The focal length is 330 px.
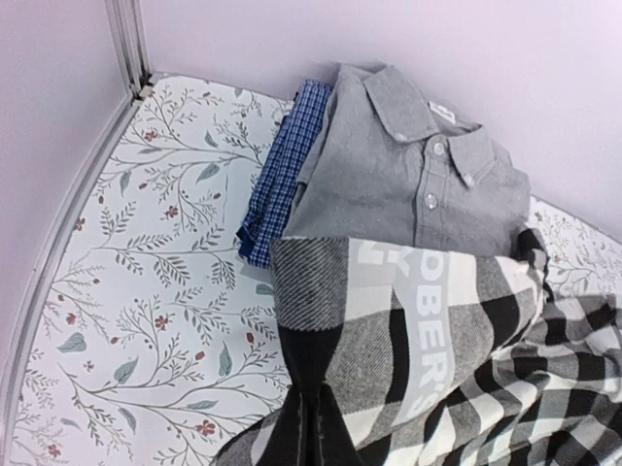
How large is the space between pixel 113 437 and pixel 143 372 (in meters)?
0.074

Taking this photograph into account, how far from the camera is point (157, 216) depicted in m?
0.318

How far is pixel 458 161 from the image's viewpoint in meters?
0.282

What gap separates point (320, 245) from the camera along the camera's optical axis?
0.098 m

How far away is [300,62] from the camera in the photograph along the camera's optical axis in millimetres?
365

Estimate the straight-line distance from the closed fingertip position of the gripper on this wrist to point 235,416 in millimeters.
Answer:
216

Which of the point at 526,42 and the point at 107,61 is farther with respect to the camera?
the point at 107,61

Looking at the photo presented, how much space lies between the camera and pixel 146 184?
0.329m

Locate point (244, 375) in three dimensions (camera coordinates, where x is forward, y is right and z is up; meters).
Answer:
(0.279, -0.058, -0.134)

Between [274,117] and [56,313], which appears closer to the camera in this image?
[56,313]

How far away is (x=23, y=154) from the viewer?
23.7 cm

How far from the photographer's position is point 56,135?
28.4 centimetres

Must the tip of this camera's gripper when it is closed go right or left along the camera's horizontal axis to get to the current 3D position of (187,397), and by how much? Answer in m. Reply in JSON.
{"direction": "left", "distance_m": 0.109}

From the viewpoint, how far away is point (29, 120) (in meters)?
0.232

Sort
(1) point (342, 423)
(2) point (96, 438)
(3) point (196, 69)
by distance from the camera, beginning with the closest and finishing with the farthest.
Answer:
(1) point (342, 423), (2) point (96, 438), (3) point (196, 69)

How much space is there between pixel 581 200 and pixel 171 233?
25.24 inches

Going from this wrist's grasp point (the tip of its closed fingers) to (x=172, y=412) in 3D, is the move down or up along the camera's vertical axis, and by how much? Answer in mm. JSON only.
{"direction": "down", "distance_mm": 113}

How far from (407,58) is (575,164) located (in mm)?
319

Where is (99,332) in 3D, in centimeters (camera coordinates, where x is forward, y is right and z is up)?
(26.1, -19.7, -9.8)

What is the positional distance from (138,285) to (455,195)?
306 mm

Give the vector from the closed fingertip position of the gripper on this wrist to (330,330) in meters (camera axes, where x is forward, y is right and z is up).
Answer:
(-0.001, 0.006, 0.022)

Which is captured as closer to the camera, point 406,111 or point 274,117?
point 406,111

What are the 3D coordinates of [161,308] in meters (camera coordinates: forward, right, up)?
(0.285, -0.137, -0.075)

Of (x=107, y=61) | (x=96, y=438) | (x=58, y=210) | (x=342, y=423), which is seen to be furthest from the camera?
(x=107, y=61)

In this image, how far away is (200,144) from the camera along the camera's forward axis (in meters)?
0.362

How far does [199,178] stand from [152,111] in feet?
0.401

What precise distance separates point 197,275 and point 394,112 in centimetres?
24.2
